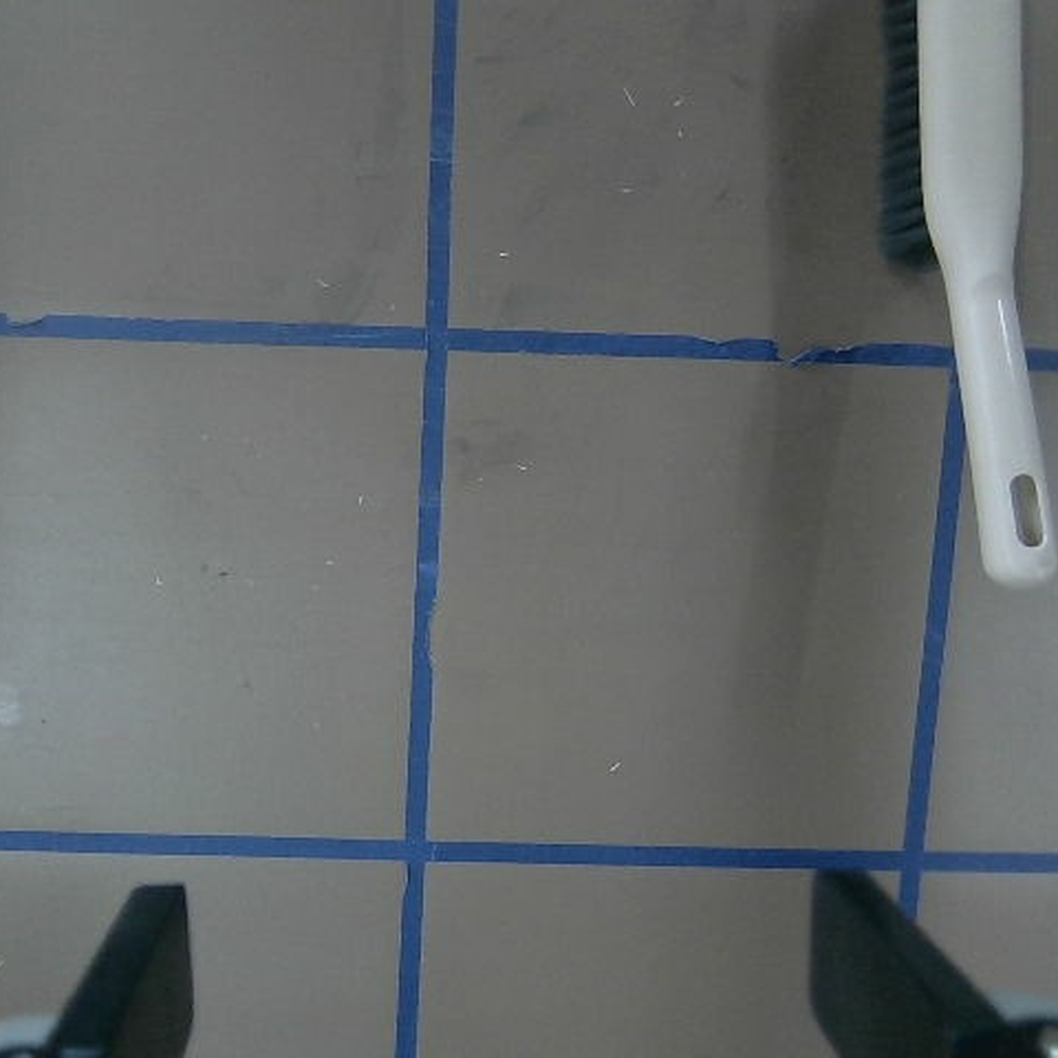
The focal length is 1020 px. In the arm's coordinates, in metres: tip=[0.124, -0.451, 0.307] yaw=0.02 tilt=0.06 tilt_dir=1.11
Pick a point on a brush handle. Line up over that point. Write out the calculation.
Brush handle: pixel (968, 38)
Going straight down, the gripper lands at: (431, 623)
Offset right in the picture ≈ 0.212 m
Offset up in the picture ≈ 0.231 m
Picture right, in the arm's axes = (cos(yaw), sin(yaw)) = (cos(0.02), sin(0.02)) = (1.000, 0.020)
Picture up, in the arm's axes = (-sin(yaw), cos(yaw)) = (-0.020, 1.000)
Move = offset right × picture right + offset up × picture up = 0.212 × (1.000, 0.020) + 0.231 × (-0.020, 1.000) = (0.207, 0.235) m
New position = tip + move = (0.124, -0.451) + (0.207, 0.235) = (0.331, -0.216) m
Distance to move = √(0.207² + 0.235²) = 0.313 m
Already lined up (within 0.02 m)? 0.313 ≥ 0.02, so no
